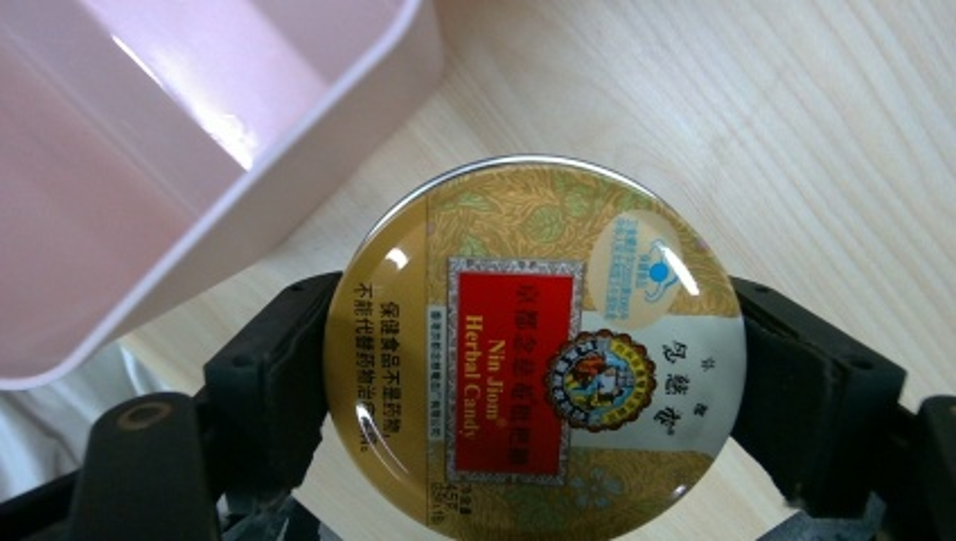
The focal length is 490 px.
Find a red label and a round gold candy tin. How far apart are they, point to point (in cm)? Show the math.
Red label: pixel (512, 305), depth ≈ 6.9 cm
Round gold candy tin: pixel (535, 359), depth ≈ 7.1 cm
Gap in the image plane ≈ 0.9 cm
Depth gap = 7.1 - 6.9 = 0.2 cm
Straight-line distance = sqrt(gap in the image plane^2 + depth gap^2) = sqrt(0.9^2 + 0.2^2) = 0.9 cm
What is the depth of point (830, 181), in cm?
23.4
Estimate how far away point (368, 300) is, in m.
0.07
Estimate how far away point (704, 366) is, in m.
0.07
